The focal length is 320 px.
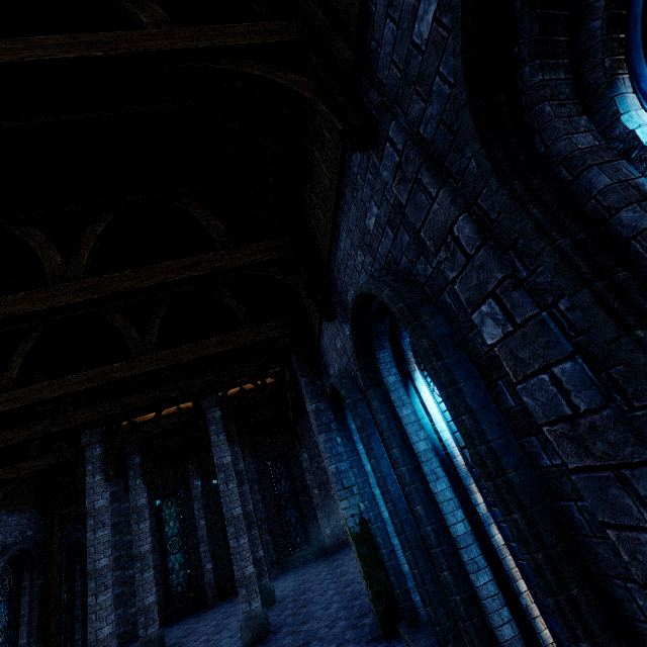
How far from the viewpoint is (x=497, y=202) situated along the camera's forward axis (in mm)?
1385

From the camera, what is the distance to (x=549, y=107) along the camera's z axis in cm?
132

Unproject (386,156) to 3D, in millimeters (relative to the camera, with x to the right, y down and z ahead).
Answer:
(494, -1309, 2531)

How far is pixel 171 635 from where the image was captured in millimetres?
12953

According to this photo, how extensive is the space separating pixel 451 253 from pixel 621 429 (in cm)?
123

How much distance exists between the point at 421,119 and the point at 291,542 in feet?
64.9

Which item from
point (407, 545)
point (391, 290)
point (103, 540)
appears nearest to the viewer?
point (391, 290)

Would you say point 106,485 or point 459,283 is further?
point 106,485

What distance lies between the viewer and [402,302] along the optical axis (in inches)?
103

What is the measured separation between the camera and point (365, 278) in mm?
3801

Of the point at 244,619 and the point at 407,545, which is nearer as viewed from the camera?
the point at 407,545

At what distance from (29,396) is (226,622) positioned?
35.7 ft

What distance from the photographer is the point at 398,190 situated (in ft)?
8.18

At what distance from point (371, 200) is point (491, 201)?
153 cm

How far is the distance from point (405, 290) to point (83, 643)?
63.3 ft

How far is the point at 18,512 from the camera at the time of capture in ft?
38.2

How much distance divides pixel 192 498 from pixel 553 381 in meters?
19.8

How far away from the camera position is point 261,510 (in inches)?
675

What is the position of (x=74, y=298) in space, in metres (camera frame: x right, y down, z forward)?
(-3.79, -0.38, 4.91)

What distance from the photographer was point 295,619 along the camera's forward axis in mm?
9539

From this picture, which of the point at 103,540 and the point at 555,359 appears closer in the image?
the point at 555,359

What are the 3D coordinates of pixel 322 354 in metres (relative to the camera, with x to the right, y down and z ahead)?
(-0.01, 0.72, 7.55)

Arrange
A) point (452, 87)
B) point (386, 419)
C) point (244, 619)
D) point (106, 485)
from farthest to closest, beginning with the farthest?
1. point (106, 485)
2. point (244, 619)
3. point (386, 419)
4. point (452, 87)
